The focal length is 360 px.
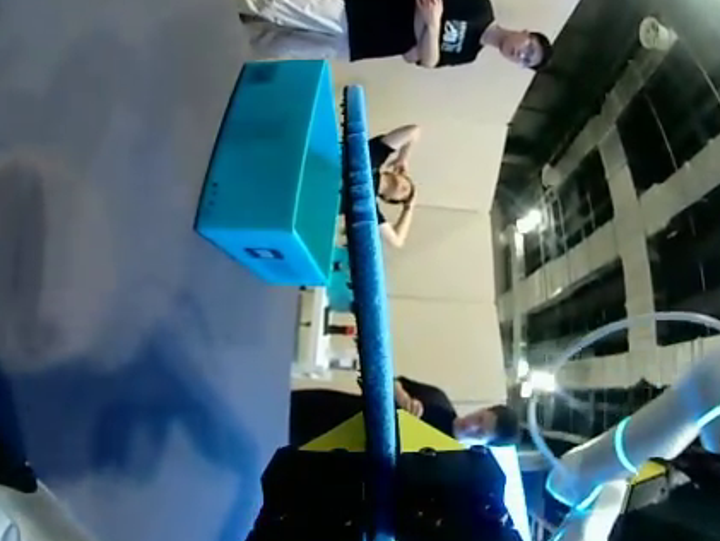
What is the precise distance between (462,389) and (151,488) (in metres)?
2.215

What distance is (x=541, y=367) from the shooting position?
5087mm

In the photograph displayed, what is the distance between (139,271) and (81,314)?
9.6 centimetres

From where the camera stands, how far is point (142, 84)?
0.283m

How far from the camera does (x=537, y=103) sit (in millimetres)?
4431

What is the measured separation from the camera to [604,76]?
3.591 meters

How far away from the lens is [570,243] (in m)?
4.698

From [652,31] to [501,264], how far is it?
451.2 centimetres

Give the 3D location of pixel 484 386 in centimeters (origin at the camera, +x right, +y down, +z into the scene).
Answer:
(83.5, 78.3, 225.5)

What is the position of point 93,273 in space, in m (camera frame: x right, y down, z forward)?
(-0.239, 0.002, 0.258)

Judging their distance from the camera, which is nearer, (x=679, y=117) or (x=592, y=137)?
(x=679, y=117)

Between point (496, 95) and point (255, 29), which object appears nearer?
point (255, 29)

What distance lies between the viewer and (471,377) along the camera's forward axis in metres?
2.289

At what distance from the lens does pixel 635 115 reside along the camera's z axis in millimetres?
3269

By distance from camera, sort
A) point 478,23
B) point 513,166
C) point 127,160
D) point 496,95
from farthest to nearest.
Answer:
point 513,166 > point 496,95 > point 478,23 > point 127,160

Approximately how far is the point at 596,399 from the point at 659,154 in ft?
10.582

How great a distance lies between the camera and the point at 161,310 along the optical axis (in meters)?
0.378

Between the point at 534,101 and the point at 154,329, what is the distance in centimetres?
552.0

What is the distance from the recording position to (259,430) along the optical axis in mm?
742

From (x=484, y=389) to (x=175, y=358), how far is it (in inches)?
88.05

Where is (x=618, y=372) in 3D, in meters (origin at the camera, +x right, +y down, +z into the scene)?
(3.160, 1.264, 3.502)

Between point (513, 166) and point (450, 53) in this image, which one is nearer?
point (450, 53)

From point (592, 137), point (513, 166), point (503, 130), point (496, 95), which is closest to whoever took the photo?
point (496, 95)
